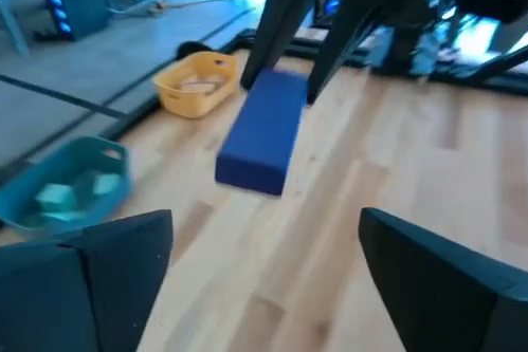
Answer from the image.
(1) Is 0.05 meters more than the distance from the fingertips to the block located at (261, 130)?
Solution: Yes
